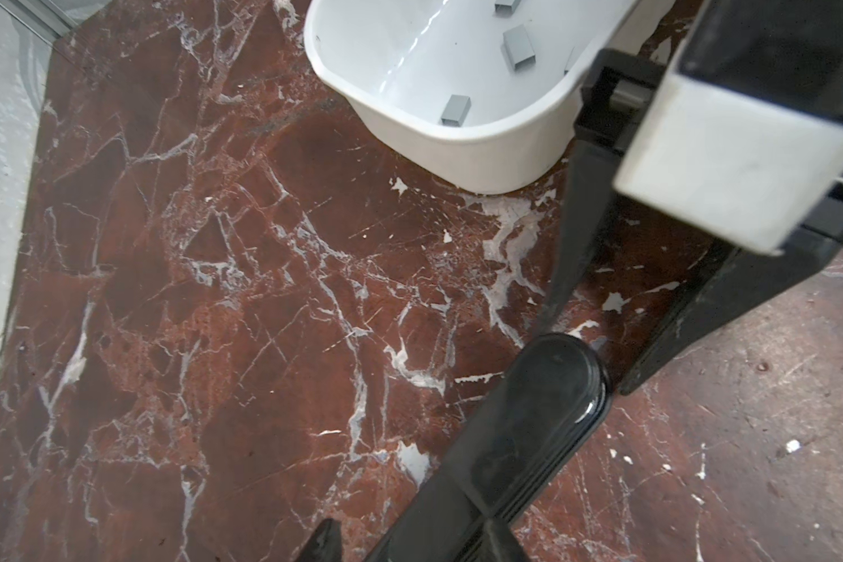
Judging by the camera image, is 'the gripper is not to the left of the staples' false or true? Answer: false
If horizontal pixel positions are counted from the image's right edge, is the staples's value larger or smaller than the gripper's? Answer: smaller
